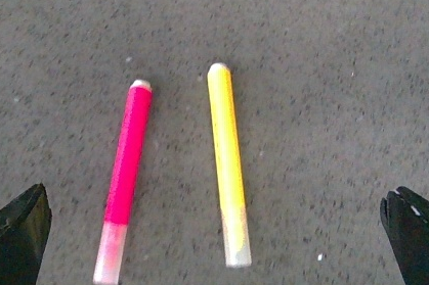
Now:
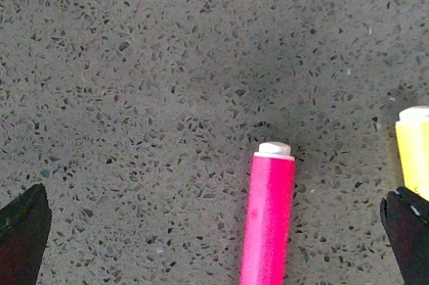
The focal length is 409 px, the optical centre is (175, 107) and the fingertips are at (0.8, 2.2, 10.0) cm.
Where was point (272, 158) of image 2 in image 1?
[137, 86]
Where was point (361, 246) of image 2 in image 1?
[187, 140]
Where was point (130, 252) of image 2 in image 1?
[58, 143]
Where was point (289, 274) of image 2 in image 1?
[146, 154]
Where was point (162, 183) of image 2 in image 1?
[80, 106]
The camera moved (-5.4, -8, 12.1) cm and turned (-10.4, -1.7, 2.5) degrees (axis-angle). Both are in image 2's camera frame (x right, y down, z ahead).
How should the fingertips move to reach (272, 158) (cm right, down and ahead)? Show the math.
Same point in image 1: (137, 86)
Lens distortion: small
Without the rotation = (137, 86) rotated by (10.4, 1.7, -2.5) degrees = (146, 12)
Shift in y = 12 - 158 = -146 px
Pixels from centre = 12 - 107 = -95 px
Depth = (focal length · move down - pixels from centre · move ahead) / shift = (409 · (-8) - (-95) · 12.1) / (-146) = (-3272 - (-1149.5)) / (-146) = -2122.5 / (-146) = 14.5 cm
Right of the camera = (x - centre x) · depth / focal length = (272 - 175) · 14.5 / 409 = 3.4 cm
Down from the camera = (y - centre y) · depth / focal length = (158 - 107) · 14.5 / 409 = 1.8 cm
From the fingertips = (right, down, depth) - fingertips = (3.4, 1.8, 14.5) - (0.8, 2.2, 10.0) = (2.6, -0.4, 4.5) cm
Between the fingers? no
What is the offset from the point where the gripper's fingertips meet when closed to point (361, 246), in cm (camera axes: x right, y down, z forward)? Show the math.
Same point in image 1: (187, 140)
Lens distortion: small
Without the rotation = (187, 140) rotated by (10.4, 1.7, -2.5) degrees = (199, 65)
Shift in y = 65 - 246 = -181 px
Pixels from centre = 65 - 107 = -42 px
Depth = (focal length · move down - pixels from centre · move ahead) / shift = (409 · (-8) - (-42) · 12.1) / (-181) = (-3272 - (-508.2)) / (-181) = -2763.8 / (-181) = 15.3 cm
Right of the camera ≈ 7.0 cm
Down from the camera ≈ 5.3 cm
From the fingertips = (right, down, depth) - fingertips = (7.0, 5.3, 15.3) - (0.8, 2.2, 10.0) = (6.2, 3.1, 5.3) cm
Between the fingers? no
